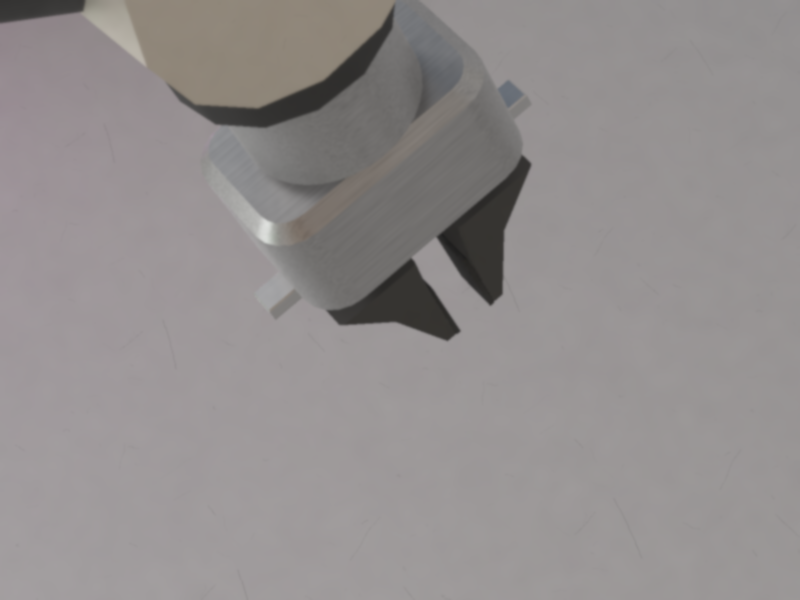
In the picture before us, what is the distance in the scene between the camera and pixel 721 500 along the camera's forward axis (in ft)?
6.489

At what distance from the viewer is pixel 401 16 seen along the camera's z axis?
64.2cm

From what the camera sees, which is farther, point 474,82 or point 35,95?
point 35,95

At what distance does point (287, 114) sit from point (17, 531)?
1413mm

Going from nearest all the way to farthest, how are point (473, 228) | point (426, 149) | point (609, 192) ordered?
point (426, 149)
point (473, 228)
point (609, 192)

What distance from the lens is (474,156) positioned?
0.638 m

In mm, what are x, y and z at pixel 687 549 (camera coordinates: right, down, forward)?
(257, 223, 1930)

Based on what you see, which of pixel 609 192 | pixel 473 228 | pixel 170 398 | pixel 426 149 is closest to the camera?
pixel 426 149

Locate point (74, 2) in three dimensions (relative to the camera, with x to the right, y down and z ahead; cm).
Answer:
(-7.7, -7.1, 51.4)

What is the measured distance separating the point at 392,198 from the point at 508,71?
75.00 inches

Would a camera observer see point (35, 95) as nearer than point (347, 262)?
No

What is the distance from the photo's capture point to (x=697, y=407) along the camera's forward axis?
2074 millimetres

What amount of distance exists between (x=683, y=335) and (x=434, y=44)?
1.552m

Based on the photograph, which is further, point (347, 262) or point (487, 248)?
point (487, 248)

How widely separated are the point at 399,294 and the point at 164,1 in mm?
194

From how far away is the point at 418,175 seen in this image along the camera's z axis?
629 mm

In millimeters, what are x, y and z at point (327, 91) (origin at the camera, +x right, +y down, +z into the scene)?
(-19, -56, 576)

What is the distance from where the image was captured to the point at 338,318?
0.662 m

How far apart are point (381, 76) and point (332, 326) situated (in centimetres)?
156.4

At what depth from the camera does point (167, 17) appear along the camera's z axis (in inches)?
19.80

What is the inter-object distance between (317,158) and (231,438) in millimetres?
1440

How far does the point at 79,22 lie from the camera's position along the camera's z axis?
8.461 feet

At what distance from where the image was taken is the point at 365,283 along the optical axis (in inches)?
25.41
